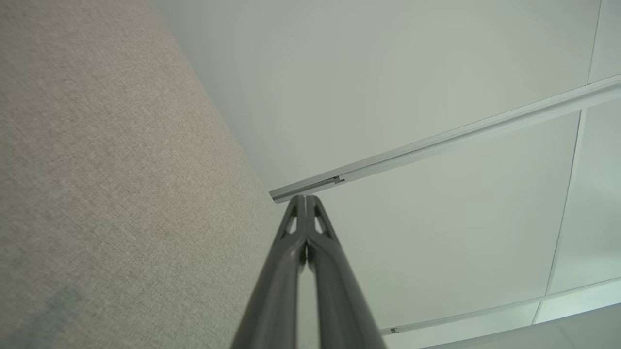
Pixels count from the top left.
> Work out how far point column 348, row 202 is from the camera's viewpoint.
0.875m
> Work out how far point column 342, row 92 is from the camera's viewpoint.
0.664m
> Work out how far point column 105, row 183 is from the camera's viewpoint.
0.173m
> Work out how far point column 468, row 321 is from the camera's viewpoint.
1.318m
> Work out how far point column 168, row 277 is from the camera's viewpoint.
0.197m
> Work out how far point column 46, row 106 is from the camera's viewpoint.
0.150m
